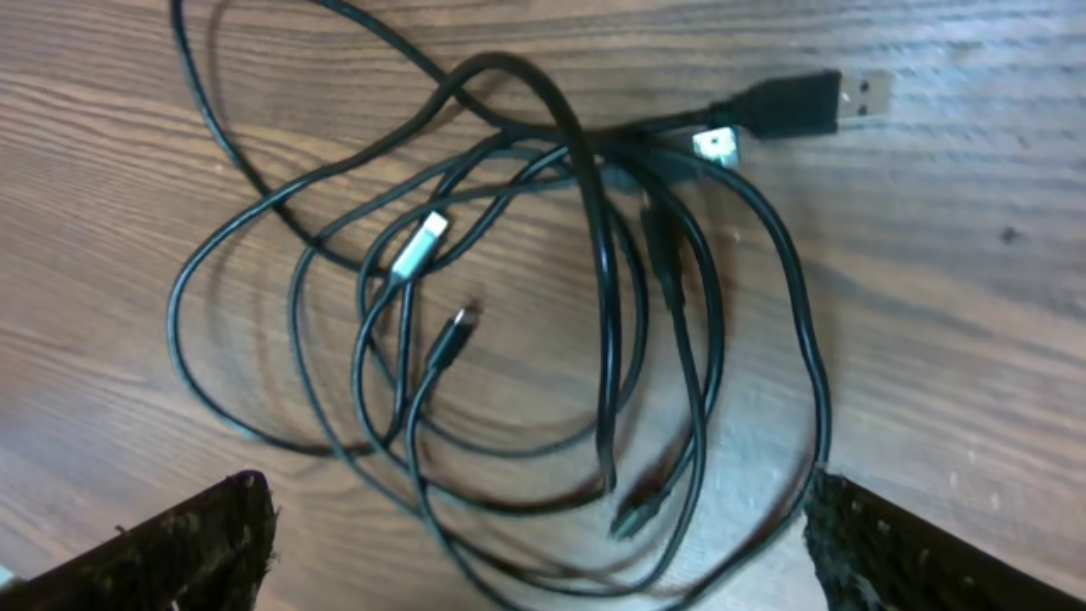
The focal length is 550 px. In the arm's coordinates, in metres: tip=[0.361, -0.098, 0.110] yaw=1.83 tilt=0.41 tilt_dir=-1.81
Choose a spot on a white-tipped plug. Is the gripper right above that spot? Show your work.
White-tipped plug: pixel (416, 252)
Spot straight below the gripper: (655, 323)
Gap right in the picture ≈ -0.095 m
Gap up in the picture ≈ 0.020 m
Picture right, in the arm's axes = (cos(yaw), sin(yaw)) = (cos(1.83), sin(1.83)) = (-0.256, 0.967)
Picture up, in the arm's axes = (-sin(yaw), cos(yaw)) = (-0.967, -0.256)
Move = gap right * picture right + gap up * picture up = -0.095 * (-0.256, 0.967) + 0.020 * (-0.967, -0.256) = (0.005, -0.097) m
New position = tip + move = (0.361, -0.098) + (0.005, -0.097) = (0.366, -0.195) m
Length of the move = sqrt(0.005^2 + (-0.097)^2) = 0.097 m
Lined up (within 0.02 m)? 0.097 >= 0.02, so no
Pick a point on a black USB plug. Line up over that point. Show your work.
Black USB plug: pixel (789, 104)
Spot straight below the gripper: (655, 323)
Gap right in the picture ≈ 0.036 m
Gap up in the picture ≈ 0.073 m
Picture right, in the arm's axes = (cos(yaw), sin(yaw)) = (cos(1.83), sin(1.83)) = (-0.256, 0.967)
Picture up, in the arm's axes = (-sin(yaw), cos(yaw)) = (-0.967, -0.256)
Move = gap right * picture right + gap up * picture up = 0.036 * (-0.256, 0.967) + 0.073 * (-0.967, -0.256) = (-0.080, 0.016) m
New position = tip + move = (0.361, -0.098) + (-0.080, 0.016) = (0.281, -0.082) m
Length of the move = sqrt((-0.080)^2 + 0.016^2) = 0.082 m
Lined up before the move (within 0.02 m)? 0.082 >= 0.02, so no
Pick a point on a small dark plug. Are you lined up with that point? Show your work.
Small dark plug: pixel (453, 331)
Spot straight below the gripper: (655, 323)
Gap right in the picture ≈ -0.082 m
Gap up in the picture ≈ -0.013 m
Picture right, in the arm's axes = (cos(yaw), sin(yaw)) = (cos(1.83), sin(1.83)) = (-0.256, 0.967)
Picture up, in the arm's axes = (-sin(yaw), cos(yaw)) = (-0.967, -0.256)
Move = gap right * picture right + gap up * picture up = -0.082 * (-0.256, 0.967) + (-0.013) * (-0.967, -0.256) = (0.034, -0.076) m
New position = tip + move = (0.361, -0.098) + (0.034, -0.076) = (0.395, -0.174) m
Length of the move = sqrt(0.034^2 + (-0.076)^2) = 0.083 m
Lined up (within 0.02 m)? 0.083 >= 0.02, so no
